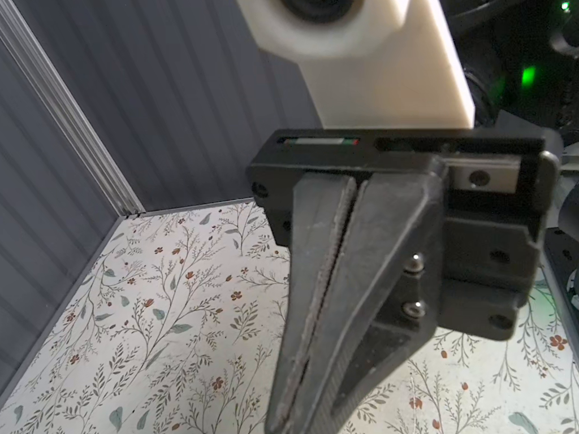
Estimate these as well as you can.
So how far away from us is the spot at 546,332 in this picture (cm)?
38.8 centimeters

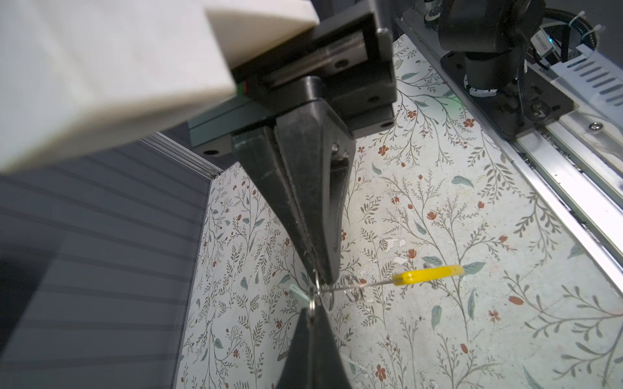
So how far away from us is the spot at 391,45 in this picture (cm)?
8.2 centimeters

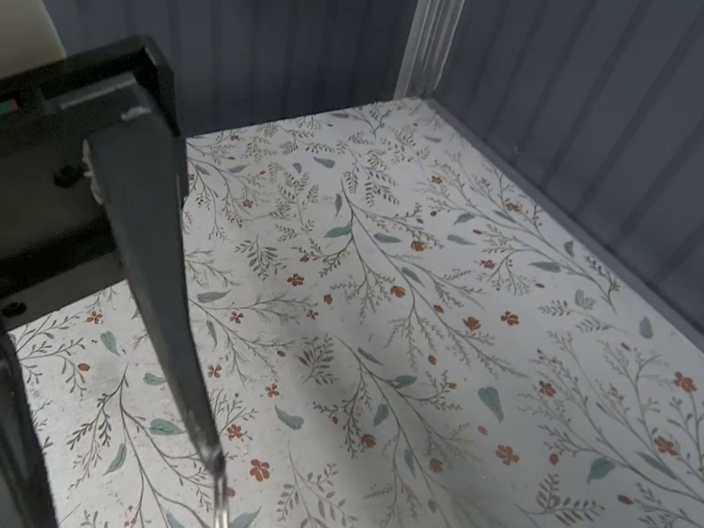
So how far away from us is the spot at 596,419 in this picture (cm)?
47.5 centimeters

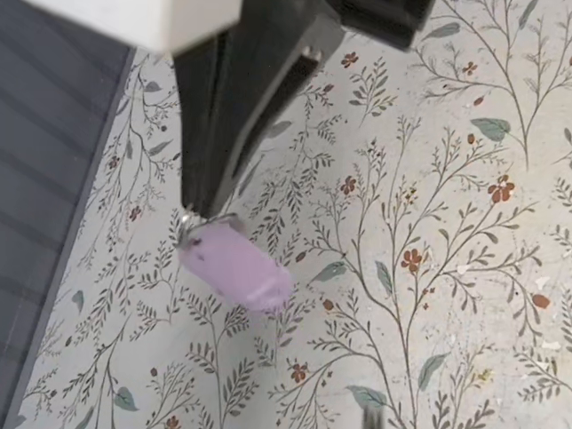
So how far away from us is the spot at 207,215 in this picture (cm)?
20.7 centimeters

